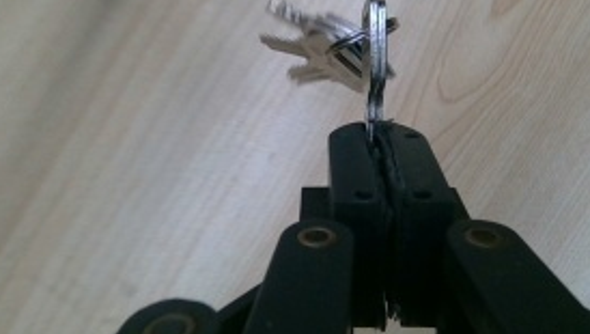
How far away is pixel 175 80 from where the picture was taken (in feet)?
0.677

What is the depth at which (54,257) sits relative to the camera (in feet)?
0.709

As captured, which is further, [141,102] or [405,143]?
[141,102]

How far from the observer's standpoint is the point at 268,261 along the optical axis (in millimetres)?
205

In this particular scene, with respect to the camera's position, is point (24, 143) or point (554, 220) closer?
point (554, 220)

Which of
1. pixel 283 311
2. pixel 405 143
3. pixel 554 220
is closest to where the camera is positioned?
pixel 283 311

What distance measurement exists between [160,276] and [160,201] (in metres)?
0.033

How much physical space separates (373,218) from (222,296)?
0.143m

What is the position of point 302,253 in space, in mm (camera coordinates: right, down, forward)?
(1, 13, 70)

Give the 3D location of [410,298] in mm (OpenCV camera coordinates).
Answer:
(20, 23, 81)

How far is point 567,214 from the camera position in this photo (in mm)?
188

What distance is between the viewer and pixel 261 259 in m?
0.205

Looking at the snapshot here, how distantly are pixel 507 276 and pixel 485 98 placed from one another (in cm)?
14.5

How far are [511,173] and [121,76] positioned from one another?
17.3cm

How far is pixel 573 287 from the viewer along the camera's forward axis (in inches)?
7.43

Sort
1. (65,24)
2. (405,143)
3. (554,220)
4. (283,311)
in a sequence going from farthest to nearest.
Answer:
(65,24), (554,220), (405,143), (283,311)

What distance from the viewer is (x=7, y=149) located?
0.216m

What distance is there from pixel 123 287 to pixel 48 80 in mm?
98

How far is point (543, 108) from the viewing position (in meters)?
0.188

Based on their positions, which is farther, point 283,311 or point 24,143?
point 24,143

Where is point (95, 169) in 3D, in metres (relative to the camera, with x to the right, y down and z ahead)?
(-0.087, 0.001, 0.212)

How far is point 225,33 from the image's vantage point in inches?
7.99

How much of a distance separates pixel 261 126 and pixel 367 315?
0.130 metres
